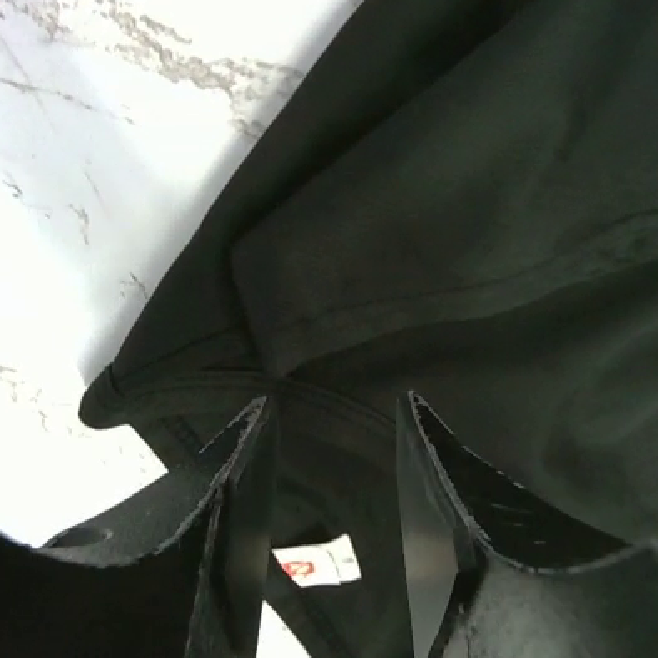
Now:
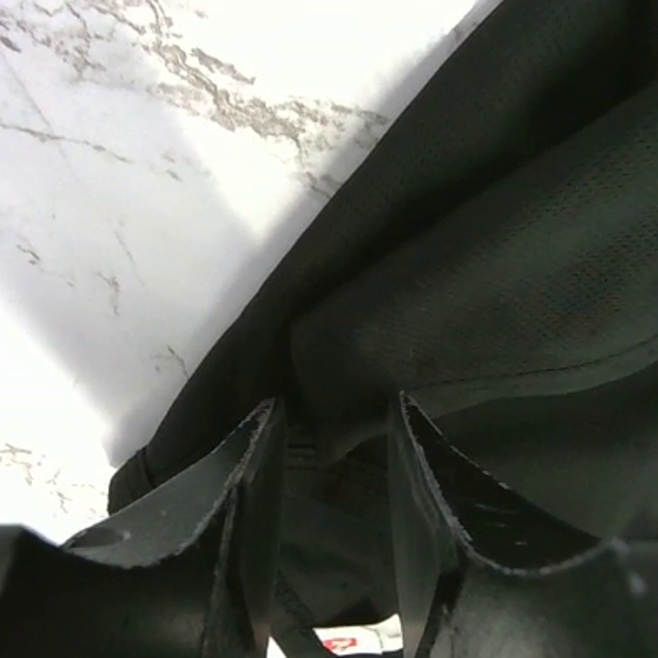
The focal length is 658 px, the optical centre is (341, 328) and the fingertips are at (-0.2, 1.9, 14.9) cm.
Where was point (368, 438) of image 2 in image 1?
[309, 359]
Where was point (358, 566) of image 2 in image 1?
[310, 491]
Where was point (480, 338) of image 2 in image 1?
[392, 259]
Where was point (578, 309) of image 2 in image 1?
[472, 230]
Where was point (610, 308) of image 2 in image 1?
[499, 226]
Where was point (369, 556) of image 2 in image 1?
[320, 482]
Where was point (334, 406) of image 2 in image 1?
[275, 327]
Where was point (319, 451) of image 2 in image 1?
[265, 372]
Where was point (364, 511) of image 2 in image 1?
[306, 427]
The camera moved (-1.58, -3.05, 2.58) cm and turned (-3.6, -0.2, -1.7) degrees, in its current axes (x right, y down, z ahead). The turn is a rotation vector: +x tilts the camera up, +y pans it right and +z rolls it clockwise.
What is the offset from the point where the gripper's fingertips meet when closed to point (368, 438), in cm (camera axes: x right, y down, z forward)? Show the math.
Match in image 1: (309, 359)
Lens distortion: small
Without the rotation = (309, 359) rotated by (3.6, 0.2, 1.7) degrees = (311, 317)
Disparity in y = 317 − 438 = -121 px
Pixels from centre = 317 − 328 = -11 px
Depth = (focal length × move down − pixels from centre × move ahead) ÷ disparity = (658 × (-3.05) − (-11) × 2.58) ÷ (-121) = (-2006.9 − (-28.38)) ÷ (-121) = -1978.52 ÷ (-121) = 16.4 cm
Right of the camera = (x − centre x) × depth ÷ focal length = (368 − 341) × 16.4 ÷ 658 = 0.7 cm
Down from the camera = (y − centre y) × depth ÷ focal length = (438 − 328) × 16.4 ÷ 658 = 2.7 cm
Offset = (right, down, depth) − fingertips = (0.7, 2.7, 16.4) − (-0.2, 1.9, 14.9) = (0.9, 0.8, 1.5) cm
Between the fingers? maybe
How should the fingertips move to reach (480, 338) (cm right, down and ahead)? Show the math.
Match in image 1: (392, 259)
Lens distortion: small
Without the rotation = (392, 259) rotated by (3.6, 0.2, 1.7) degrees = (397, 218)
Disparity in y = 218 − 338 = -120 px
Pixels from centre = 218 − 328 = -110 px
Depth = (focal length × move down − pixels from centre × move ahead) ÷ disparity = (658 × (-3.05) − (-110) × 2.58) ÷ (-120) = (-2006.9 − (-283.8)) ÷ (-120) = -1723.1 ÷ (-120) = 14.4 cm
Right of the camera = (x − centre x) × depth ÷ focal length = (480 − 341) × 14.4 ÷ 658 = 3.0 cm
Down from the camera = (y − centre y) × depth ÷ focal length = (338 − 328) × 14.4 ÷ 658 = 0.2 cm
Offset = (right, down, depth) − fingertips = (3.0, 0.2, 14.4) − (-0.2, 1.9, 14.9) = (3.2, -1.7, -0.5) cm
Between the fingers? maybe
